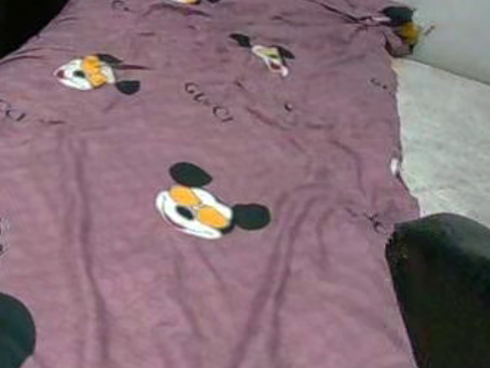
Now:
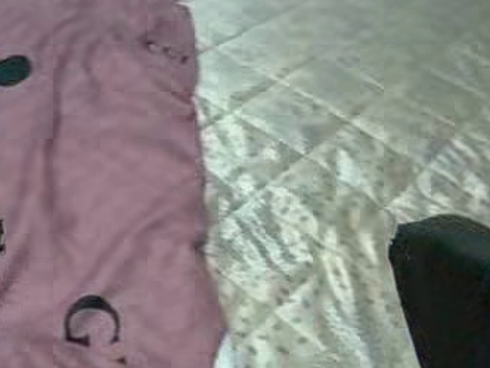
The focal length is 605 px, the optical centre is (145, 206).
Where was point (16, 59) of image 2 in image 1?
[257, 208]
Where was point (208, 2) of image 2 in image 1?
[436, 198]
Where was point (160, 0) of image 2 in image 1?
[392, 186]
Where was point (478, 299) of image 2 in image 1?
on the gripper
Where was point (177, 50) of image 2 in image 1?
hidden
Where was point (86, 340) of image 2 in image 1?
out of view
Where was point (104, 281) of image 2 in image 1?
out of view
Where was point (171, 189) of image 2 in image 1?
out of view
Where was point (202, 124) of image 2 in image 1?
hidden
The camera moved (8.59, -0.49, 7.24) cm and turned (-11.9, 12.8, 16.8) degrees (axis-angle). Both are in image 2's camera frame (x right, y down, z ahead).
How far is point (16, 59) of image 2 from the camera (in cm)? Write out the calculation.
In image 1: (257, 208)
Lens distortion: small
Without the rotation = (257, 208) rotated by (11.9, -12.8, -16.8) degrees = (100, 70)
Shift in x = 100 − 16 = 84 px
Pixels from centre = 100 − 145 = -45 px
Depth = (focal length × move right − pixels from centre × move ahead) / shift = (605 × 8.59 − (-45) × 7.24) / 84 = (5196.95 − (-325.8)) / 84 = 5522.75 / 84 = 65.7 cm
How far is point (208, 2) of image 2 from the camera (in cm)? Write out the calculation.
In image 1: (436, 198)
Lens distortion: small
Without the rotation = (436, 198) rotated by (11.9, -12.8, -16.8) degrees = (260, 14)
Shift in x = 260 − 208 = 52 px
Pixels from centre = 260 − 145 = 115 px
Depth = (focal length × move right − pixels from centre × move ahead) / shift = (605 × 8.59 − 115 × 7.24) / 52 = (5196.95 − 832.6) / 52 = 4364.35 / 52 = 83.9 cm
